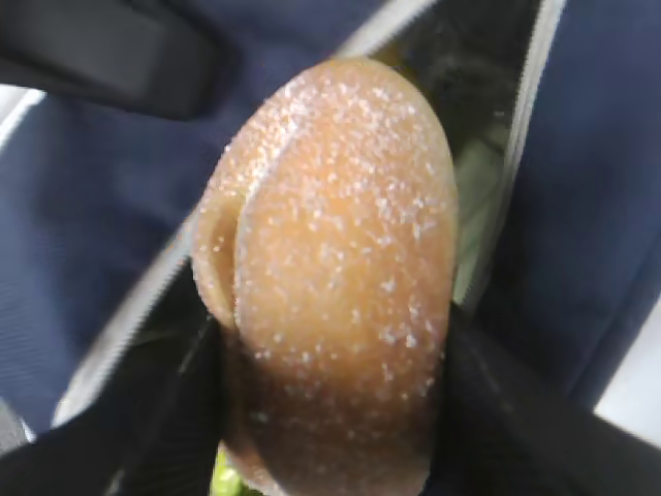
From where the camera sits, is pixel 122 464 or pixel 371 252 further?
pixel 371 252

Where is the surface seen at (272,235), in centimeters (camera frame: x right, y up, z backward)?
(-1.1, -0.1, -8.9)

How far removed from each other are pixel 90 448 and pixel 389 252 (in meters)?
0.051

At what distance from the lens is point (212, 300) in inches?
3.85

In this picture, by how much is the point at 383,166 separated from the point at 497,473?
5.1 centimetres

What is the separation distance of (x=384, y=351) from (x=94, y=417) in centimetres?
4.5

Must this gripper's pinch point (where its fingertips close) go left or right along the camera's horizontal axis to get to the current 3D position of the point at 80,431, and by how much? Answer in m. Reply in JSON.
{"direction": "left", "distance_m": 0.033}

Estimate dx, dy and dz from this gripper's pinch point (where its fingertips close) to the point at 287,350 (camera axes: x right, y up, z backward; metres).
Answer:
(-0.007, 0.004, 0.030)

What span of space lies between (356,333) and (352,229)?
18 millimetres

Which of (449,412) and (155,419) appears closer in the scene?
(155,419)

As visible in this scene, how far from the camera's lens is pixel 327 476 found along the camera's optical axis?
0.305ft

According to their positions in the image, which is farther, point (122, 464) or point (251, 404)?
point (251, 404)

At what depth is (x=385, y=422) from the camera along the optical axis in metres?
0.089

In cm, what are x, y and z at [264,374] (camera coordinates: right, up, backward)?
(-1.2, -2.7, -9.3)

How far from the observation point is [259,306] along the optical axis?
0.091 meters

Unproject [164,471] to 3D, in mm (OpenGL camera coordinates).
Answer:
(-24, -35, -73)

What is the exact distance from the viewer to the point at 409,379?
0.089 metres

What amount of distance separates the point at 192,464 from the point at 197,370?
1.6 centimetres

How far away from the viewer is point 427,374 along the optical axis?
9.1cm

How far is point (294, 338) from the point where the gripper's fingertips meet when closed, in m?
0.032

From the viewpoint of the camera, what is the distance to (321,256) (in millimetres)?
88

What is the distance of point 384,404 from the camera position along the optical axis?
88mm

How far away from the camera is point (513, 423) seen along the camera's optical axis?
7.1 centimetres
